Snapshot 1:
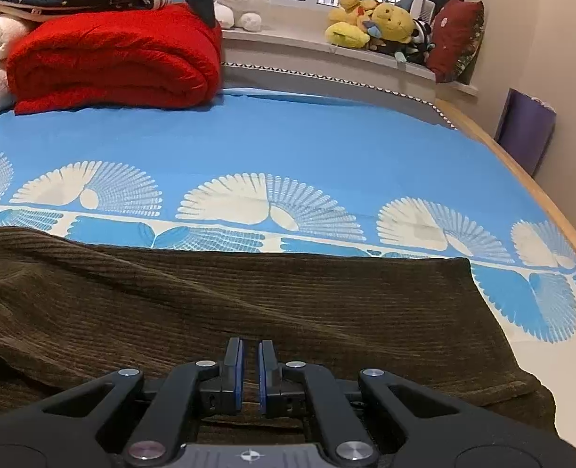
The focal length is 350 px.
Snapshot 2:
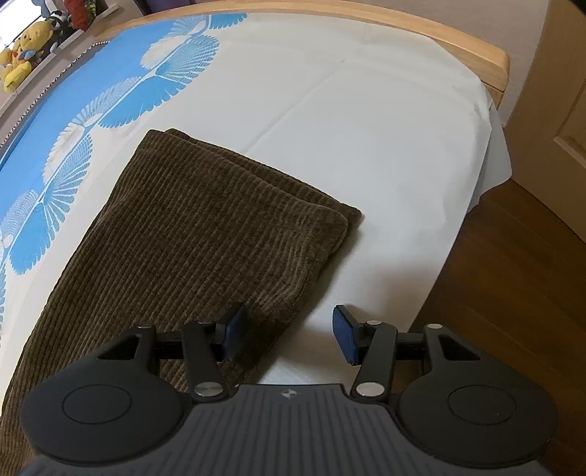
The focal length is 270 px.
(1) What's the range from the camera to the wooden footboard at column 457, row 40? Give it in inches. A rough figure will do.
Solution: 8
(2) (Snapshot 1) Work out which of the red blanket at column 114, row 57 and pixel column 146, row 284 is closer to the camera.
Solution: pixel column 146, row 284
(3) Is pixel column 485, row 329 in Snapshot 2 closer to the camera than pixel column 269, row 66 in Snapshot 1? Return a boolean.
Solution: True
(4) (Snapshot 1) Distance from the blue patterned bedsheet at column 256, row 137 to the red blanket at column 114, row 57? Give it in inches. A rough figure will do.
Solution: 16
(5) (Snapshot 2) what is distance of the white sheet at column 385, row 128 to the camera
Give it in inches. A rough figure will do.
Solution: 9
